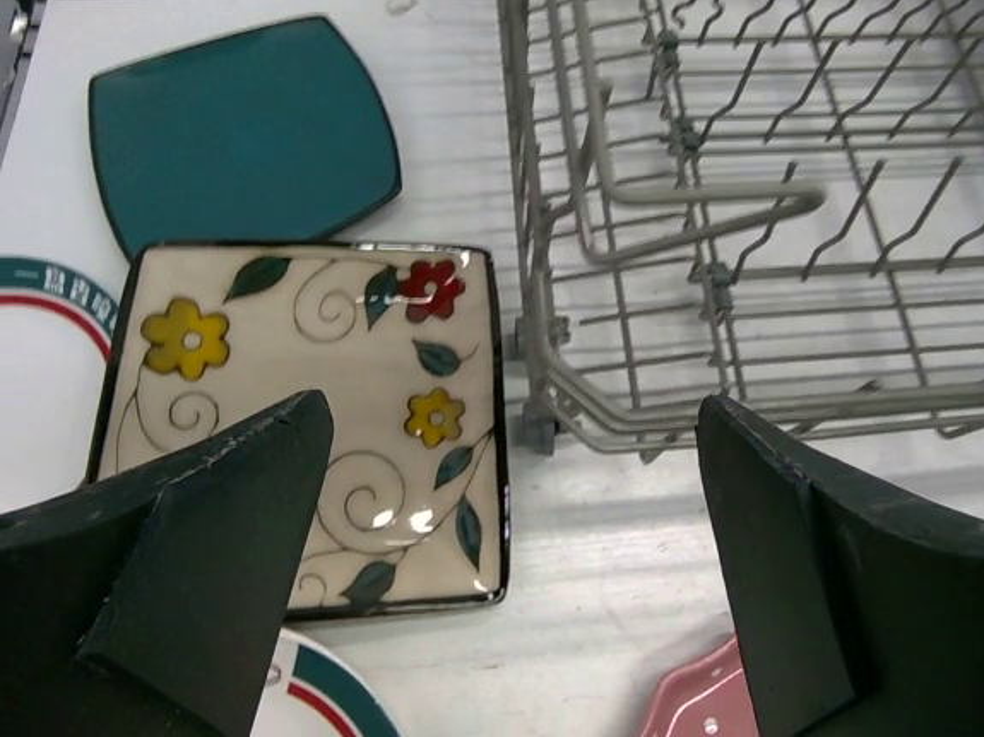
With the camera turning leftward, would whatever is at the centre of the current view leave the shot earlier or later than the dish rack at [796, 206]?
later

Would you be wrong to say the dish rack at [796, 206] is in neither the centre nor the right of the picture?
yes

